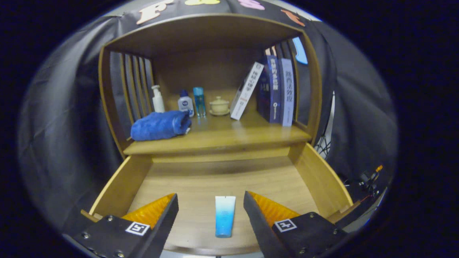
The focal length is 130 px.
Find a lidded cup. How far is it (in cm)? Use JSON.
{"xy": [218, 105], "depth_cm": 47.9}
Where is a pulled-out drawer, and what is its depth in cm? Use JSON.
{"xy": [122, 188], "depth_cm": 25.8}
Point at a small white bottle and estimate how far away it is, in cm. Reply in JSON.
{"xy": [185, 103], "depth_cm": 50.3}
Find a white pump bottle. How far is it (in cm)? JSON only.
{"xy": [157, 99], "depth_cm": 46.0}
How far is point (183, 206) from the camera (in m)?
0.275
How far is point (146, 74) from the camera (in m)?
0.423
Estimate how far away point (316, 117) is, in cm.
24.3
